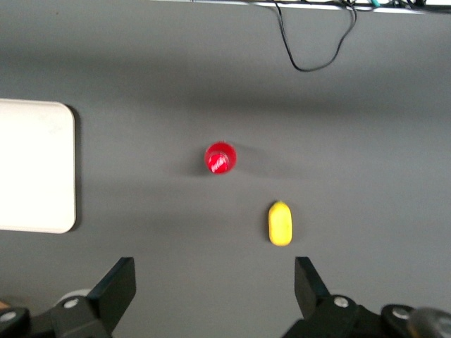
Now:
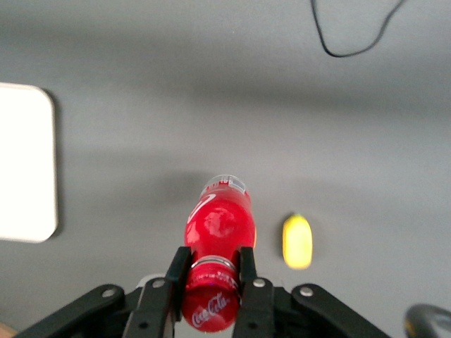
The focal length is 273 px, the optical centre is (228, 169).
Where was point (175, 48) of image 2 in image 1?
[174, 68]
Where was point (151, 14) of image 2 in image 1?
[155, 42]
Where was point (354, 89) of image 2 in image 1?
[319, 96]
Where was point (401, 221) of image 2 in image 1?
[367, 204]
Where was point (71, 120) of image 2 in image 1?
[89, 129]
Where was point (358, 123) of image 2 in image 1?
[325, 123]
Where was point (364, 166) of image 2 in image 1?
[332, 158]
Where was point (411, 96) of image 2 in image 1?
[366, 100]
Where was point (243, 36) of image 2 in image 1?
[228, 57]
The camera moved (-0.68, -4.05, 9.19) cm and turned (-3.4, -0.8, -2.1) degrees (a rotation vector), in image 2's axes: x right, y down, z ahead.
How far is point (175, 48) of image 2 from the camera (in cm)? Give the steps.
Match in image 1: (174, 68)
Lens distortion: small
Without the rotation = (174, 68) rotated by (3.4, 0.8, 2.1) degrees = (181, 48)
Disparity in x = 181 − 175 = 6 px, too small to triangulate
Depth ≈ 41.7 cm
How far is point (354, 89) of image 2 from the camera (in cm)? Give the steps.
Match in image 1: (319, 96)
Lens distortion: small
Without the rotation = (319, 96) rotated by (3.4, 0.8, 2.1) degrees = (328, 82)
Disparity in x = 328 − 354 = -26 px
Pixels from centre = 328 − 228 = 100 px
Depth = (focal length × move right − pixels from centre × move ahead) / disparity = (273 × (-0.68) − 100 × 9.19) / (-26) = (-185.64 − 919) / (-26) = -1104.64 / (-26) = 42.5 cm
